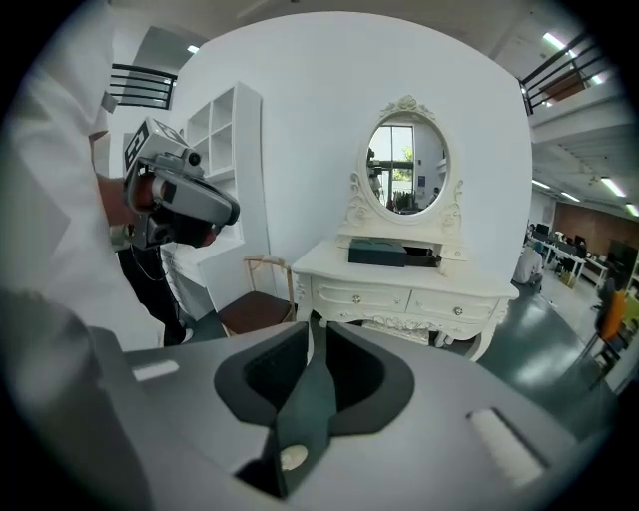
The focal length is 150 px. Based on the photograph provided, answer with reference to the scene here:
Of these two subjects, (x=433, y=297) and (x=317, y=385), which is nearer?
(x=433, y=297)

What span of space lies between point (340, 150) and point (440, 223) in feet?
2.38

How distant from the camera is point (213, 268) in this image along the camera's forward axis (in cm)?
78.2

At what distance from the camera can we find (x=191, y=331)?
3.362 ft

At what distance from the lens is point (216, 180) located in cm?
101.9

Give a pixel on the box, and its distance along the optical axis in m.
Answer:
[391, 254], 0.597 m

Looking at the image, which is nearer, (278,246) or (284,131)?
(284,131)

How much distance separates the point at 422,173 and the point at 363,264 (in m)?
0.66

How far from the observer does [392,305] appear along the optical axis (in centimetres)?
55.1

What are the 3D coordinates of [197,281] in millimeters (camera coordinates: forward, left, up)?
(756, 740, -174)

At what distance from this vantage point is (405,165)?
73.5 centimetres

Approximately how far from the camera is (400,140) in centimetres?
68.7

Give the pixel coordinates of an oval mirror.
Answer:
(403, 169)

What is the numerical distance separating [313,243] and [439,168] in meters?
0.95

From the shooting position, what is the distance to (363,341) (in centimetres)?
7.7

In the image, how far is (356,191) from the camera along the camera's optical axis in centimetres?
82.1

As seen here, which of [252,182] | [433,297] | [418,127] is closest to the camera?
[433,297]

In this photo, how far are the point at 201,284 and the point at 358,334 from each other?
990 mm

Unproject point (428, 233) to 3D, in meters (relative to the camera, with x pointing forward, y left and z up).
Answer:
(0.750, -0.623, 0.115)
